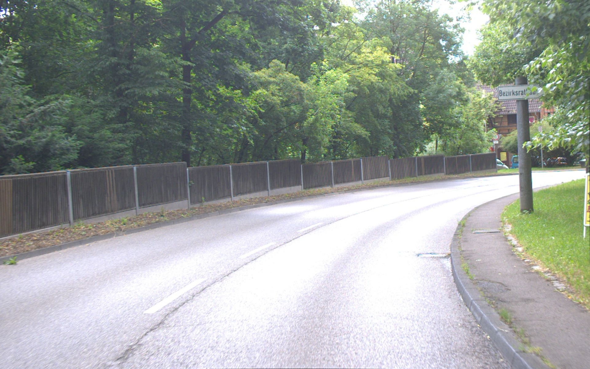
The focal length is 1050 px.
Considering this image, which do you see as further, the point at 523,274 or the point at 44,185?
the point at 44,185

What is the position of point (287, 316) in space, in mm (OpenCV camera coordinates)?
(-51, 1342, 10461)

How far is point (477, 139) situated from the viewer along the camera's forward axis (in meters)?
70.0

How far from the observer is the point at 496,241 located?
18.7m

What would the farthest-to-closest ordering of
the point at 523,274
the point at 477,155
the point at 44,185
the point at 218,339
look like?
the point at 477,155 > the point at 44,185 > the point at 523,274 > the point at 218,339

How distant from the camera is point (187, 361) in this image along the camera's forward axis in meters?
8.19

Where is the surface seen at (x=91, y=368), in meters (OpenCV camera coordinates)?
(-1.48, 1.37, 7.74)

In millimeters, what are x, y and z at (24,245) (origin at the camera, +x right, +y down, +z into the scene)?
(-4248, 1018, 16633)

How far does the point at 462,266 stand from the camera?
15020 millimetres

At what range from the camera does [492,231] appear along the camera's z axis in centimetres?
2147

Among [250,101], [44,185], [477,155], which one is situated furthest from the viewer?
[477,155]

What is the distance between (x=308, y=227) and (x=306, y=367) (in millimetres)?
15929

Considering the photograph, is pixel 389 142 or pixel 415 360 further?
pixel 389 142

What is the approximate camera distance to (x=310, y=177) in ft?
129

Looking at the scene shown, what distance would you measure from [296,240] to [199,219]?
21.3ft

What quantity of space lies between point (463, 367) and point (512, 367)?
0.42 metres

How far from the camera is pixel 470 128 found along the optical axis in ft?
194

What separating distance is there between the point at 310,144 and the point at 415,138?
664 inches

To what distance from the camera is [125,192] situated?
22583 millimetres

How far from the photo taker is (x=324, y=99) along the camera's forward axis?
3908cm

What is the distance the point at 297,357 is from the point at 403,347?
107 cm

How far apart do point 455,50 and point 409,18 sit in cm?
742

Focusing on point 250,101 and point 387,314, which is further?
point 250,101
